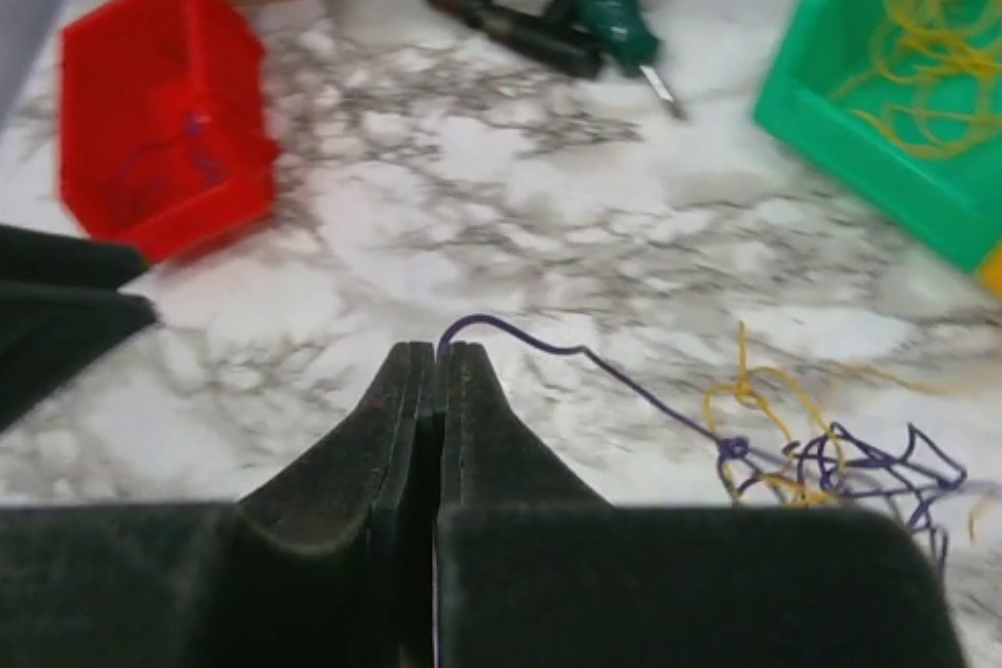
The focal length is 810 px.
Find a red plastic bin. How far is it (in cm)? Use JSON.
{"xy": [167, 148], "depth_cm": 57.7}
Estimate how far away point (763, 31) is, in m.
0.427
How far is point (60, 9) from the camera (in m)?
0.766
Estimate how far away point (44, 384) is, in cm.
27.8
